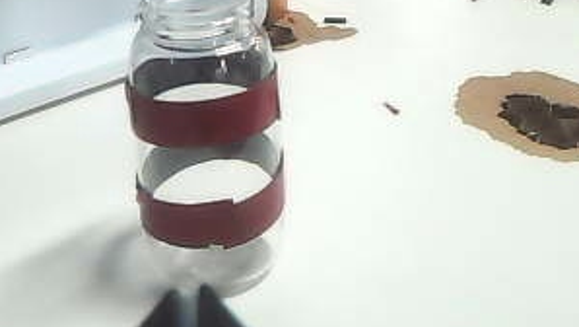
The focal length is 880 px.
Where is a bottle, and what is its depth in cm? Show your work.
Location: (201, 84)
Edge pixels: (139, 139), (279, 130)
Size in pixels = sqrt((279 - 139)^2 + (139 - 130)^2) = 140 px
Physical size ≈ 5.8 cm
Distance = focal length * physical size / size in pixels = 880 * 5.8 / 140 = 36.5 cm
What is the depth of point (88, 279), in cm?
42.1
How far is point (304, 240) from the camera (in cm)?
42.5
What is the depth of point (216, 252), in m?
0.38
